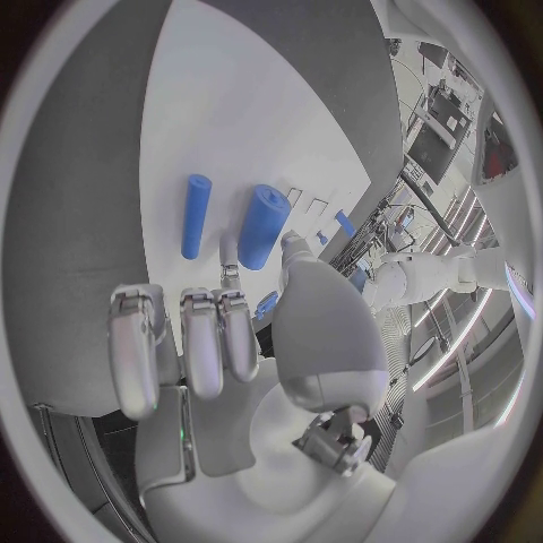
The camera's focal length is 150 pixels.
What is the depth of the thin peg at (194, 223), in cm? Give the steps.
Physical size ≈ 5.2 cm
Edges: (190, 259), (200, 175)
Size in the image = √((200 − 190)² + (259 − 175)²) = 85 px
Depth = focal length × physical size / size in the image = 150 × 5.2 / 85 = 9.2 cm
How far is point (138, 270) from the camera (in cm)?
10.5
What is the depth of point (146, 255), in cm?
9.8
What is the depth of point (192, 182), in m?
0.078
